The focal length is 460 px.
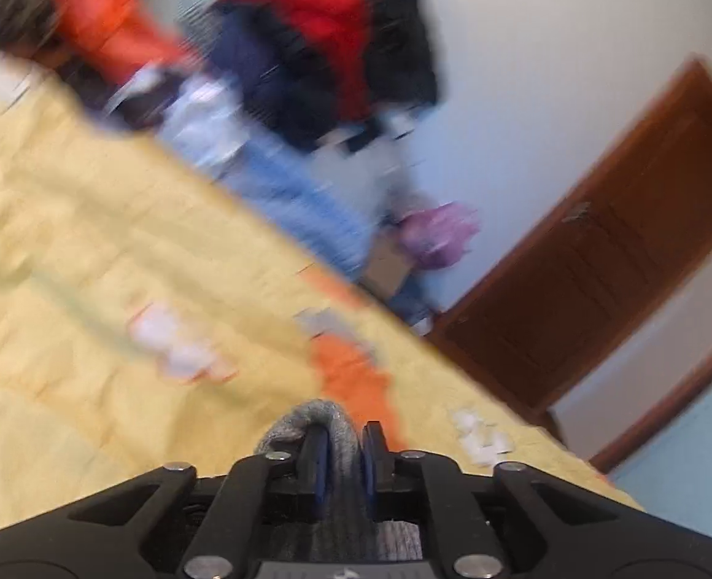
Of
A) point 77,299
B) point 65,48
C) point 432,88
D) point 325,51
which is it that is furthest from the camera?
point 432,88

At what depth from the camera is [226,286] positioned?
0.344m

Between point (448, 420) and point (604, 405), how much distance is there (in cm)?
234.3

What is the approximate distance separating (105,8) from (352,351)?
0.539 m

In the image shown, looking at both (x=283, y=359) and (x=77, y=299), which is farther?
(x=283, y=359)

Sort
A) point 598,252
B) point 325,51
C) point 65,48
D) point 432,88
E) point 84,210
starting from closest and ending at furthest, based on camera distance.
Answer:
1. point 84,210
2. point 65,48
3. point 325,51
4. point 432,88
5. point 598,252

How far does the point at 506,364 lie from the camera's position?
2.461m

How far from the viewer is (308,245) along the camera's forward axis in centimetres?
58.3

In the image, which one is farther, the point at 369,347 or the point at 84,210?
the point at 369,347

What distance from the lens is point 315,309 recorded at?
16.39 inches

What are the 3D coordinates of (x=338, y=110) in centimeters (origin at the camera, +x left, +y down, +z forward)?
(5.5, -59.3, 144.4)

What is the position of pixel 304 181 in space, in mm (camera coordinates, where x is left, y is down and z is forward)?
(74, -159, 659)

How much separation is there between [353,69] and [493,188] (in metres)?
1.017

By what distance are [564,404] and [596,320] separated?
556mm

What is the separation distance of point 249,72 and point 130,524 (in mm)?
1356

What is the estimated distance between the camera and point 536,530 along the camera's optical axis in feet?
0.213

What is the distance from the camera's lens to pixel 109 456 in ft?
0.570

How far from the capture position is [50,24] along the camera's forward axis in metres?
0.368

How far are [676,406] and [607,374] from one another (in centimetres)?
130.7

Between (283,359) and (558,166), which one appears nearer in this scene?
(283,359)

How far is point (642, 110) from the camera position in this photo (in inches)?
73.40

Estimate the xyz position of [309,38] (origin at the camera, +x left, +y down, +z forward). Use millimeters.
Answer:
(131, -744, 1214)

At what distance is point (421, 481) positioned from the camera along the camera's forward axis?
89 mm
